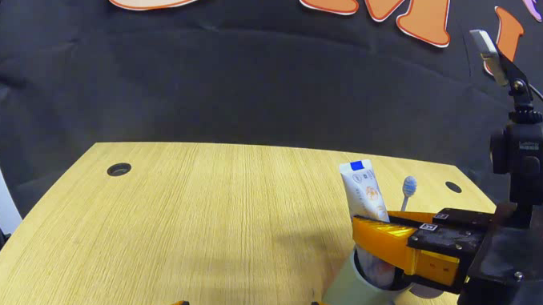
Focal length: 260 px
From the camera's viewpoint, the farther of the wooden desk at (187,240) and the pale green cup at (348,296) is the wooden desk.
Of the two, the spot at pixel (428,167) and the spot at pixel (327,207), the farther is the spot at pixel (428,167).
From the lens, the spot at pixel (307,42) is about 476mm away.
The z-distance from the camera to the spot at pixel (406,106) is 570mm.
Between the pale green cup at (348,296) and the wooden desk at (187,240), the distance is 241mm.
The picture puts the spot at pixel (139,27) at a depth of 412mm.
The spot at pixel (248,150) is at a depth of 591mm.
